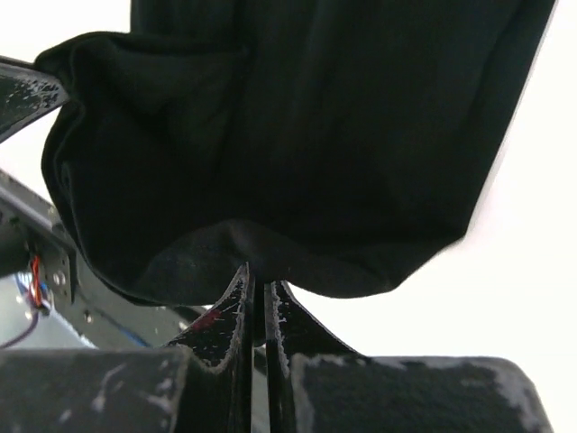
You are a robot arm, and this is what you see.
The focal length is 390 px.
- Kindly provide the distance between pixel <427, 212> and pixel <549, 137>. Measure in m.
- It's about 0.056 metres.
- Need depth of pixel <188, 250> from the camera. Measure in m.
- 0.181 metres from the camera.
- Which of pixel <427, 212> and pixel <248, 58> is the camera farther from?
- Pixel <248, 58> is further away.
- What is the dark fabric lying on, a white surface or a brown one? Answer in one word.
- White
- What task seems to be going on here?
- Folding or handling cloth
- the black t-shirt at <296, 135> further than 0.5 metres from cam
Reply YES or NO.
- NO
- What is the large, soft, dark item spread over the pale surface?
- A piece of black fabric, perhaps clothing
